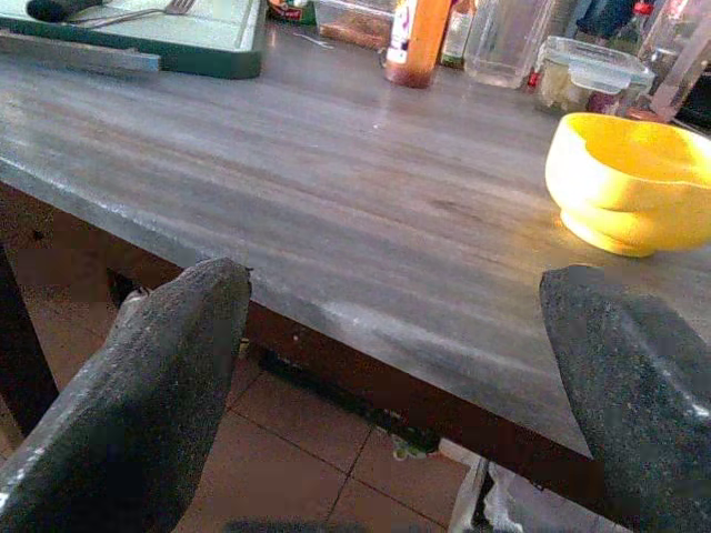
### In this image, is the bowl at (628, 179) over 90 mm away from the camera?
Yes.

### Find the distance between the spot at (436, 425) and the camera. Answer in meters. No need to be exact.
Maybe 0.18 m.

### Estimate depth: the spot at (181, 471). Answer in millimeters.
68 mm, roughly.

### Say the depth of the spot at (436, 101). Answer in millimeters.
That's 448 mm.

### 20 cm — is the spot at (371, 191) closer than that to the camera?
No.

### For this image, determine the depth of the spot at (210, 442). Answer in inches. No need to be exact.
About 3 in.

